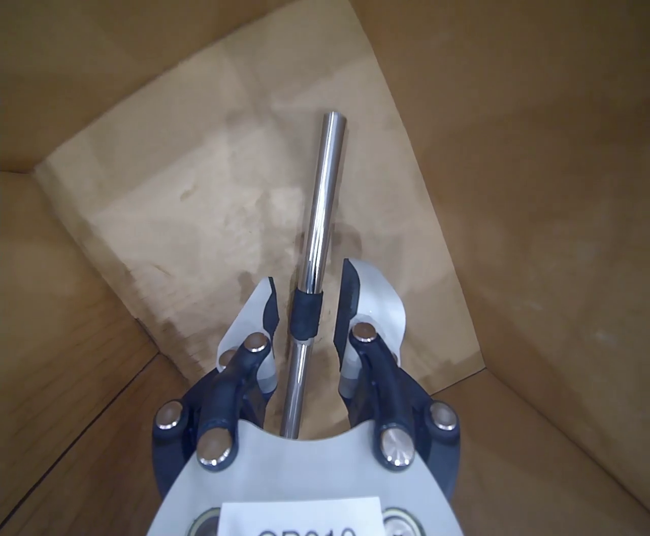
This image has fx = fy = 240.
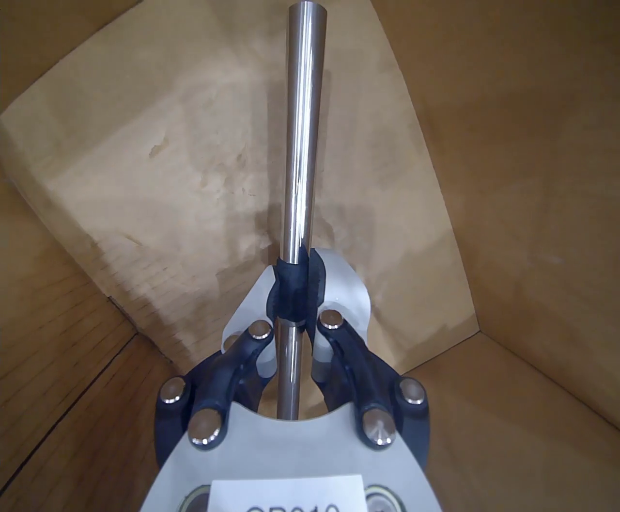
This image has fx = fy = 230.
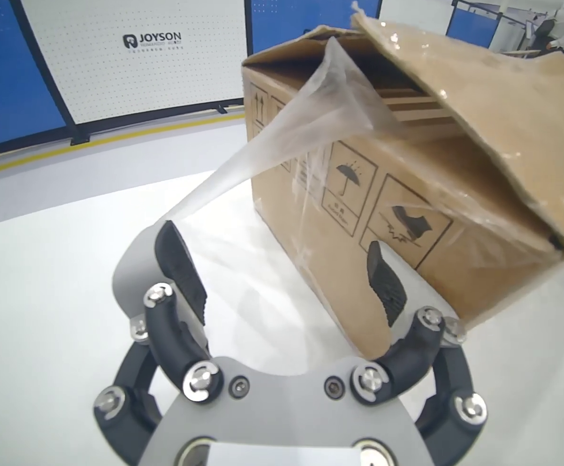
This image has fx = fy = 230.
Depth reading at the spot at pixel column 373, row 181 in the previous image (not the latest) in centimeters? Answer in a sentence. The spot at pixel column 373, row 181 in the previous image (not the latest) appears at a camera distance of 15.4 cm.
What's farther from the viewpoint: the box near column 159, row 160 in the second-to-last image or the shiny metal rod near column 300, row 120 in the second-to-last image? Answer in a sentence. Comparing the shiny metal rod near column 300, row 120 in the second-to-last image and the box near column 159, row 160 in the second-to-last image, the more distant object is the box.
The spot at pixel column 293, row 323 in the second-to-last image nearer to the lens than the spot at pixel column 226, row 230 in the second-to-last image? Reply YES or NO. YES
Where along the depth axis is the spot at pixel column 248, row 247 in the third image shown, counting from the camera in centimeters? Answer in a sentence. The depth of the spot at pixel column 248, row 247 in the third image shown is 25.9 cm.
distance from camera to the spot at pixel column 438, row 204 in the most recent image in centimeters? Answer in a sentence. Relative to the camera, the spot at pixel column 438, row 204 in the most recent image sits at a depth of 8.1 cm.
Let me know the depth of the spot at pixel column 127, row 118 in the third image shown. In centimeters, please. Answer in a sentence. The depth at the spot at pixel column 127, row 118 in the third image shown is 179.3 cm.
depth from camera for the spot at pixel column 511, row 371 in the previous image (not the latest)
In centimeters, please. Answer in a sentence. The camera's distance to the spot at pixel column 511, row 371 in the previous image (not the latest) comes out to 15.7 cm.
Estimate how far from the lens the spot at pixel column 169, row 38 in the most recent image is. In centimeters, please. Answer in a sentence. The photo places the spot at pixel column 169, row 38 in the most recent image at a depth of 157.7 cm.
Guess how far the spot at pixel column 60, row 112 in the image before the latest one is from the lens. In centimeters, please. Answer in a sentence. Measured from the camera, the spot at pixel column 60, row 112 in the image before the latest one is 12.1 cm away.
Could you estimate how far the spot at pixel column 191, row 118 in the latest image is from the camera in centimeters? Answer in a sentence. The depth at the spot at pixel column 191, row 118 in the latest image is 202.8 cm.
